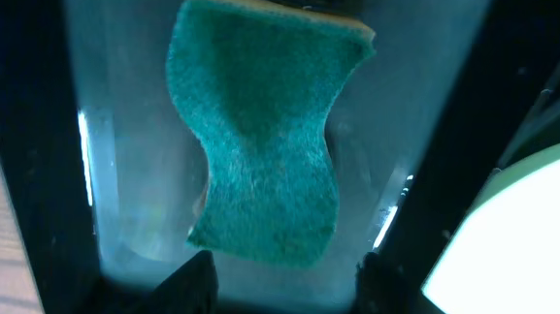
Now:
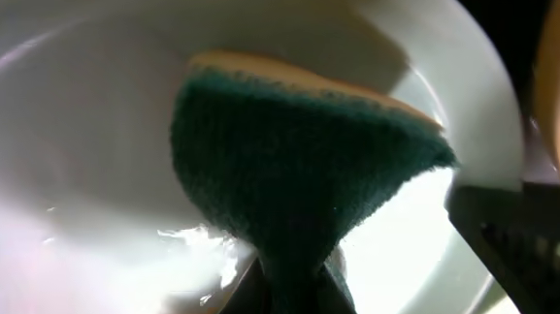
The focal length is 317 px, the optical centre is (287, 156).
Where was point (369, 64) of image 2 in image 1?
out of view
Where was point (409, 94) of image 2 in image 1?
out of view
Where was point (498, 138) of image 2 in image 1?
out of view
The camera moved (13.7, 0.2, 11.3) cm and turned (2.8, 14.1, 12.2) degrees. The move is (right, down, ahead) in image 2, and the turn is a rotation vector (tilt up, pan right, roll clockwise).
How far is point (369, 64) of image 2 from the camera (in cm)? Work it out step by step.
In image 1: out of view, so can't triangulate
Estimated depth ≈ 9.0 cm
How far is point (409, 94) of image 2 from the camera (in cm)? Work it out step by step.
In image 1: out of view, so can't triangulate
Estimated depth ≈ 9.8 cm
